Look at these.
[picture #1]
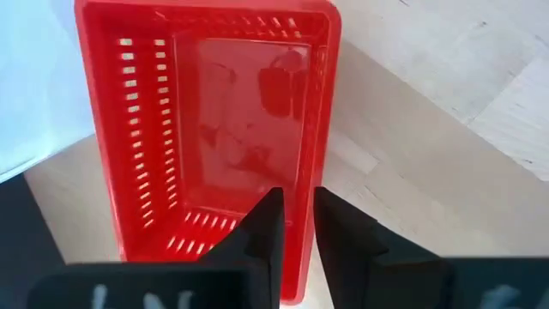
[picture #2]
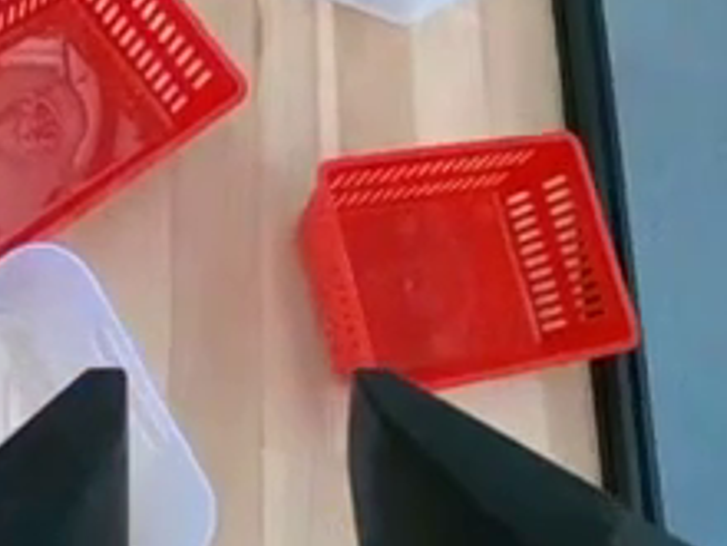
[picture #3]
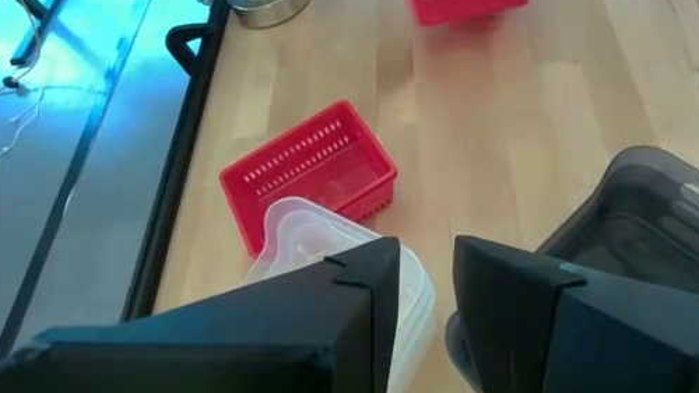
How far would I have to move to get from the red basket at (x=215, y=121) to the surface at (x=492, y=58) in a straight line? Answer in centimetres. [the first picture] About 17 centimeters.
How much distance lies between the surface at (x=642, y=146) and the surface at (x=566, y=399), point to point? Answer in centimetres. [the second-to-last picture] Best guess: 135 centimeters.
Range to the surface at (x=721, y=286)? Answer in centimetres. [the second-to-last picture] Around 191 centimeters.
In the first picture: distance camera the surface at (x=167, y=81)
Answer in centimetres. It's roughly 18 centimeters from the lens.
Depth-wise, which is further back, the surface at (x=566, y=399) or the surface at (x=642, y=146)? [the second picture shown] The surface at (x=642, y=146), by depth.
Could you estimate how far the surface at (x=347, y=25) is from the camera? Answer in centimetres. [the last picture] 65 centimeters from the camera.
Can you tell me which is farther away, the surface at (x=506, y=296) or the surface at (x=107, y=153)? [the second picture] That would be the surface at (x=506, y=296).
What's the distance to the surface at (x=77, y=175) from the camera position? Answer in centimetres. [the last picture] Approximately 204 centimeters.
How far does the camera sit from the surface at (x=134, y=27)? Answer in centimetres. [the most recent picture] It's roughly 257 centimeters from the lens.
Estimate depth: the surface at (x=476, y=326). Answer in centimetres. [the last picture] About 9 centimeters.
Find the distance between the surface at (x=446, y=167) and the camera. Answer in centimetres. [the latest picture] Maybe 48 centimeters.
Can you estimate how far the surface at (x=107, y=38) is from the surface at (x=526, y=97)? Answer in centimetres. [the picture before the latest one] My estimate is 25 centimeters.
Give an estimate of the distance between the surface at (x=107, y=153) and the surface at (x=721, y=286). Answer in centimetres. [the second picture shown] About 154 centimeters, straight-line.
